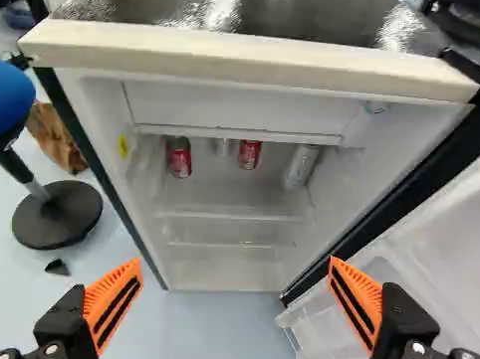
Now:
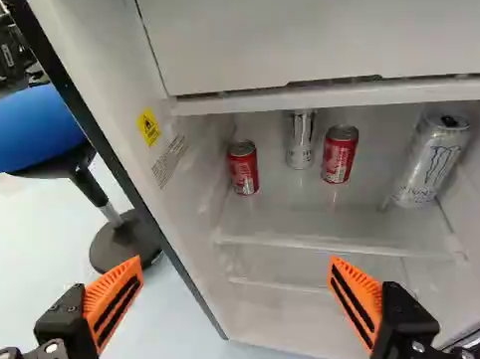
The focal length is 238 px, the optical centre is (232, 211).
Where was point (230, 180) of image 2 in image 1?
[167, 165]
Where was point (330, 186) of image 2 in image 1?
[244, 171]
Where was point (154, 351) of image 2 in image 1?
hidden
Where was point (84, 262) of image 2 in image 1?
[7, 235]
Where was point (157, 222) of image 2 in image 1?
[126, 209]
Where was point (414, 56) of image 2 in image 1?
[282, 123]
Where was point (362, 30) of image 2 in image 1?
[257, 109]
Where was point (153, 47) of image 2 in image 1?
[127, 94]
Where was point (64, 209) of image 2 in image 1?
out of view
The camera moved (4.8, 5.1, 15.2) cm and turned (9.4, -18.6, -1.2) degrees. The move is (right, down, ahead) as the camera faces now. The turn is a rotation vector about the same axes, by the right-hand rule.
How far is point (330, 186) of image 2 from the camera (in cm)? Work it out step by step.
Same point in image 1: (244, 171)
Lens distortion: small
With the camera's turn undone = (244, 171) rotated by (-9.4, 18.6, 1.2) degrees = (326, 210)
Parallax in y = 210 − 186 = 24 px
Pixels from centre = 210 − 211 = -1 px
Depth = (focal length × move down − pixels from centre × move ahead) / parallax = (238 × 5.1 − (-1) × 15.2) / 24 = (1213.8 − (-15.2)) / 24 = 1229 / 24 = 51.2 cm
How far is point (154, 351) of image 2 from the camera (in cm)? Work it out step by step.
Same point in image 1: hidden, so can't triangulate
Depth ≈ 67.3 cm
